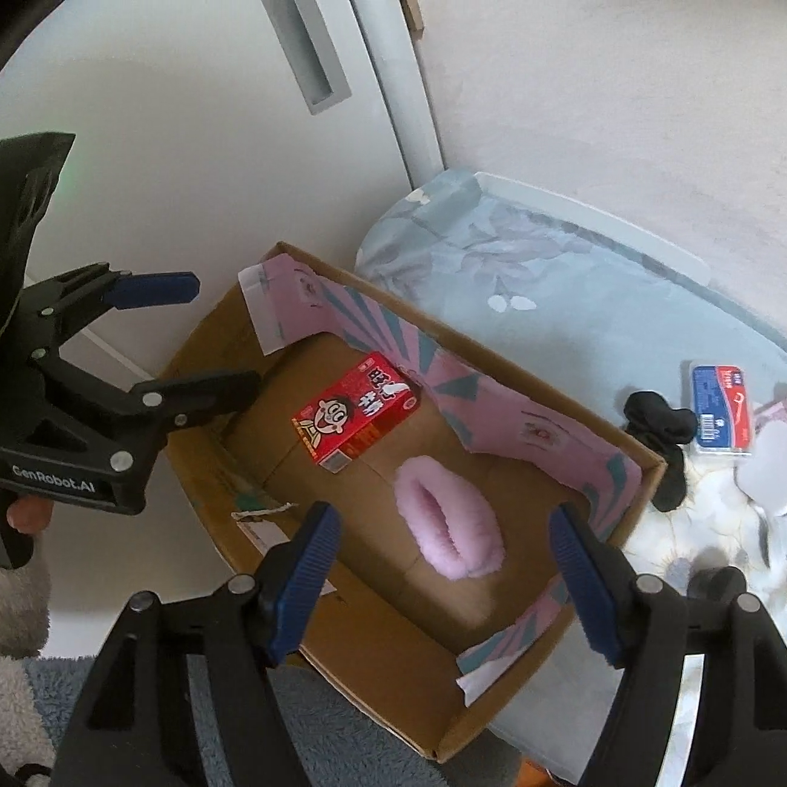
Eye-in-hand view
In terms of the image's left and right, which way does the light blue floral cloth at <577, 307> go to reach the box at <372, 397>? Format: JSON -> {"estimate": "left"}
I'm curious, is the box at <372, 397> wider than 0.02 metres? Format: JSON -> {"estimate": true}
